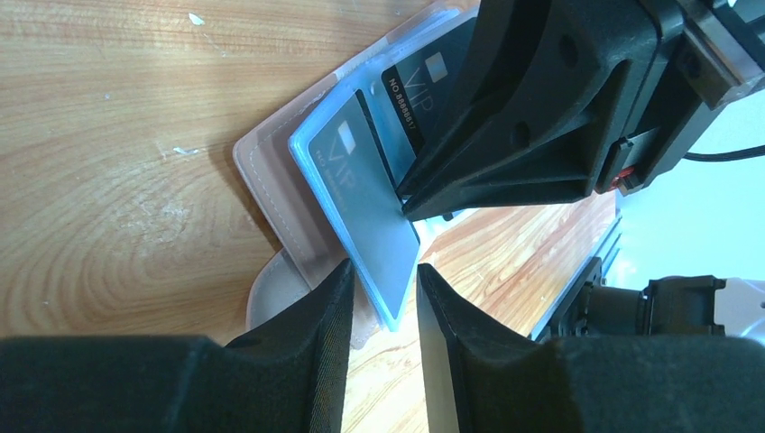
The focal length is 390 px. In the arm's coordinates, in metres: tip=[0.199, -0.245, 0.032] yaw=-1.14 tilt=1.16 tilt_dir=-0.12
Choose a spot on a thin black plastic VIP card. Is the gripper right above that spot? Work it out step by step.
Thin black plastic VIP card: pixel (418, 80)
Where the gripper would land: (339, 263)
Offset right in the picture ≈ 0.024 m
Offset up in the picture ≈ 0.081 m
Picture right, in the arm's axes = (cos(yaw), sin(yaw)) = (cos(-1.14), sin(-1.14)) = (0.418, -0.909)
Picture up, in the arm's axes = (-sin(yaw), cos(yaw)) = (0.909, 0.418)
Move = offset right × picture right + offset up × picture up = 0.024 × (0.418, -0.909) + 0.081 × (0.909, 0.418) = (0.084, 0.012) m
Goal = tip + move = (0.199, -0.245) + (0.084, 0.012) = (0.283, -0.233) m
Distance to move = √(0.084² + 0.012²) = 0.085 m
Lined up (within 0.02 m)? 0.085 ≥ 0.02, so no
